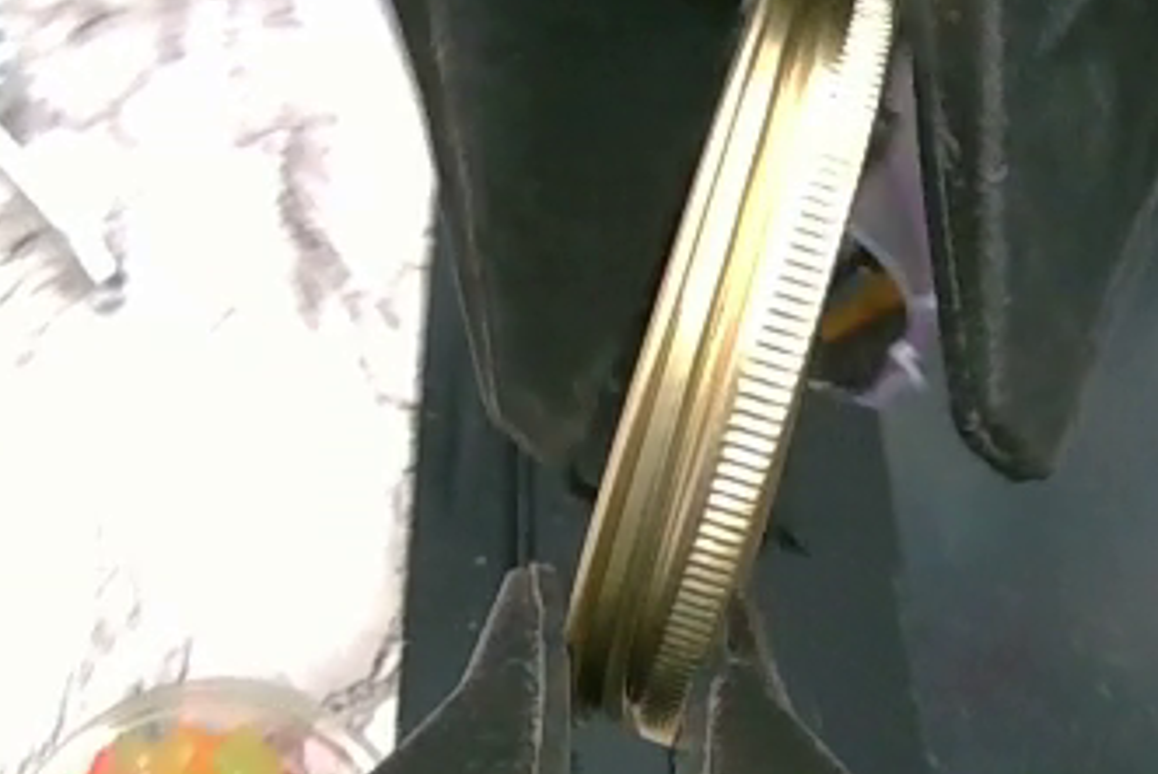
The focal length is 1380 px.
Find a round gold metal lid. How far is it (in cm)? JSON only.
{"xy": [729, 330], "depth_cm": 11.2}
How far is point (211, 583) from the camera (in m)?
0.369
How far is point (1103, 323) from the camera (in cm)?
13.1
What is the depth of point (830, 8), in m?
0.118
